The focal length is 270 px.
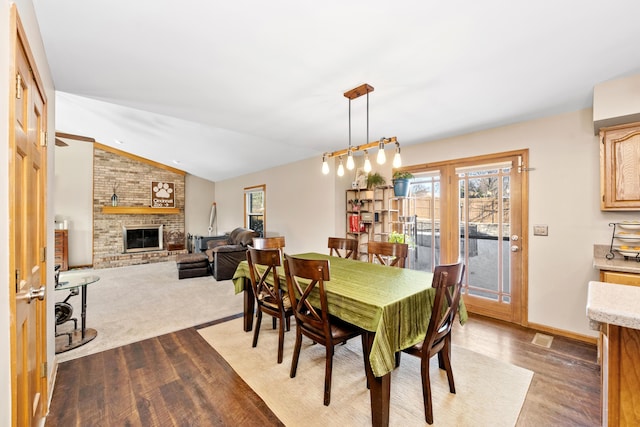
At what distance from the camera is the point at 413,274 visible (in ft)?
7.75

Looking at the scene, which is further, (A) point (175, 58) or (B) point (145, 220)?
(B) point (145, 220)

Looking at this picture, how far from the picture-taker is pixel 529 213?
3.00 metres

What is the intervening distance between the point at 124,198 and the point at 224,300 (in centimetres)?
546

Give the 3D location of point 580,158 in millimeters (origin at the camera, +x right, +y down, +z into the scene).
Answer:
(2589, -547, 2668)

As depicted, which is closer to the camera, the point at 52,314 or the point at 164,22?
the point at 164,22

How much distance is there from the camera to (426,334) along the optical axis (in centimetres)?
172

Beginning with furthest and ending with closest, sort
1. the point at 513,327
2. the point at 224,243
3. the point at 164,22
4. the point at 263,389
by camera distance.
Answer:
the point at 224,243 > the point at 513,327 > the point at 263,389 > the point at 164,22

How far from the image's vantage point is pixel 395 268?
2598 mm

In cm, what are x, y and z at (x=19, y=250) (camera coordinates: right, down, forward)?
(-125, 15, 112)

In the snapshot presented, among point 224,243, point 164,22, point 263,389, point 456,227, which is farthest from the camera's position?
point 224,243

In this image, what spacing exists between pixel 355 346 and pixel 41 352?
7.62 feet

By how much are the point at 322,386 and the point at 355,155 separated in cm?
362

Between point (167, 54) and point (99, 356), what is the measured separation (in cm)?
269

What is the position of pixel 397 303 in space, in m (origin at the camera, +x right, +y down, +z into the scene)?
(0.48, 0.55, 1.65)

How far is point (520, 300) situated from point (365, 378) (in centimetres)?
217

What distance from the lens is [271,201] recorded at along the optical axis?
6.33m

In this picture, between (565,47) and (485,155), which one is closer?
(565,47)

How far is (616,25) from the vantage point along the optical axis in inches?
60.5

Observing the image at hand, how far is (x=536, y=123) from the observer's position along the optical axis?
2.93 m

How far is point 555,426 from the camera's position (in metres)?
1.64

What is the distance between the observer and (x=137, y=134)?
541 cm

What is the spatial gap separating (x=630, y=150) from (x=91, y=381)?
4.76 meters
